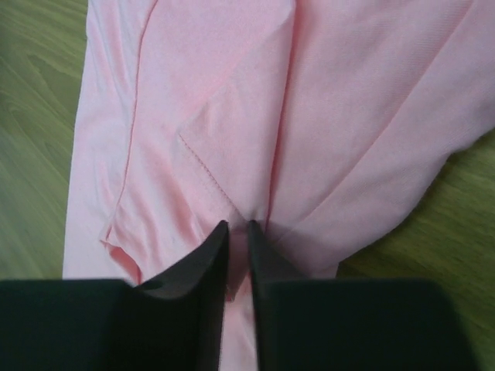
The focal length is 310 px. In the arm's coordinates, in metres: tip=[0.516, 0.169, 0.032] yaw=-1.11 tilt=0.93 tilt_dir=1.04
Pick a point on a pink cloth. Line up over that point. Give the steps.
Pink cloth: pixel (308, 117)
Going straight down, the gripper lands at: (238, 227)
Gap right in the picture ≈ 0.036 m
Gap up in the picture ≈ 0.050 m
Picture right, in the arm's axes = (cos(yaw), sin(yaw)) = (cos(-1.11), sin(-1.11)) = (0.445, -0.896)
Picture up, in the arm's axes = (-sin(yaw), cos(yaw)) = (0.896, 0.445)
Move = gap right * picture right + gap up * picture up = 0.036 * (0.445, -0.896) + 0.050 * (0.896, 0.445) = (0.061, -0.010) m
New position = tip + move = (0.516, 0.169) + (0.061, -0.010) = (0.577, 0.159) m
Distance to move = sqrt(0.061^2 + (-0.010)^2) = 0.062 m
Lined up before moving (within 0.02 m)? 0.062 >= 0.02, so no
